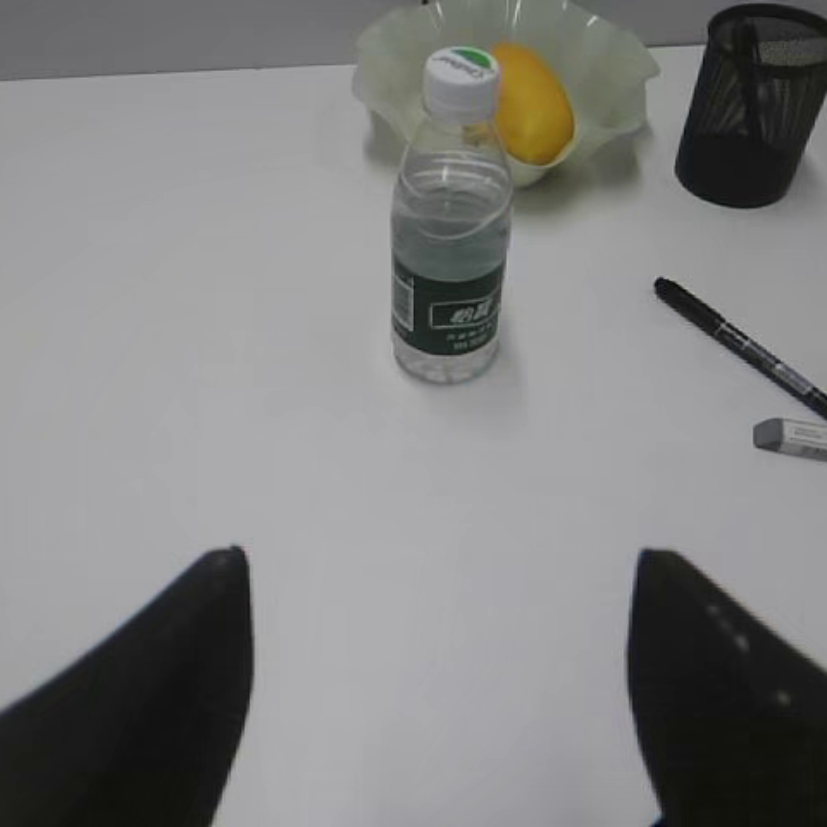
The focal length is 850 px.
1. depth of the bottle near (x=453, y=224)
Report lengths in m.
0.38m
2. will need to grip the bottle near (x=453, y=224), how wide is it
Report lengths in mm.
55mm
